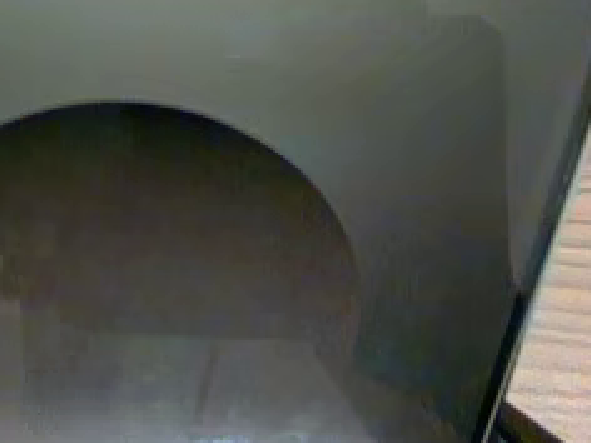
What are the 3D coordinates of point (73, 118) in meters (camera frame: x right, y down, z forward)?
(-0.019, -0.009, 0.068)

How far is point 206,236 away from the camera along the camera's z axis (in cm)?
7.7

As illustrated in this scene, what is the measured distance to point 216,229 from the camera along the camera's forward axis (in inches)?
3.01

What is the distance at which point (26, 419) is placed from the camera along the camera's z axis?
0.084 m

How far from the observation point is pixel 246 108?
0.071 meters

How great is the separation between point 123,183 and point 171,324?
0.016 metres

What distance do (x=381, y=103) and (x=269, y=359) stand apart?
0.029m

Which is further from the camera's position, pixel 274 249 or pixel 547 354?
pixel 547 354

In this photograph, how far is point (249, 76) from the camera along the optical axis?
0.228 ft

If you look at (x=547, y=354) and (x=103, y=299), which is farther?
(x=547, y=354)

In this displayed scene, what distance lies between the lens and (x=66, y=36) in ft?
0.212

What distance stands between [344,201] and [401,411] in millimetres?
26

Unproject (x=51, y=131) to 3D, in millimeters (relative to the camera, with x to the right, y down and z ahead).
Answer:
(-21, -8, 68)

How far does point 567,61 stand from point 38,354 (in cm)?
5.5

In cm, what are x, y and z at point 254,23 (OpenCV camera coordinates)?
(-0.4, -1.6, 6.7)

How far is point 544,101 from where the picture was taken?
76mm

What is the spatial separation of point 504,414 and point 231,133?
0.043 m

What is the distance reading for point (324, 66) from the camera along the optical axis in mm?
71

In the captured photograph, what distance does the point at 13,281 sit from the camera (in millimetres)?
75
